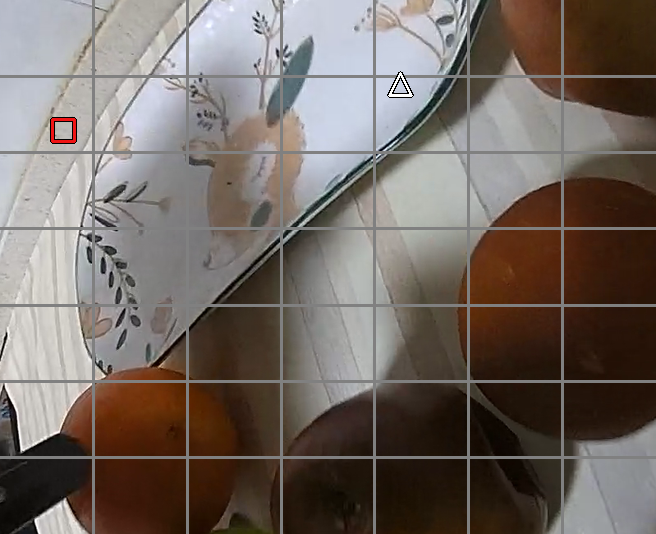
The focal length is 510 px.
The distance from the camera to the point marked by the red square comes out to 37.3 cm.
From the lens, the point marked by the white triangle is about 16.1 cm away.
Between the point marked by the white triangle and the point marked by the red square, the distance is 32.8 cm.
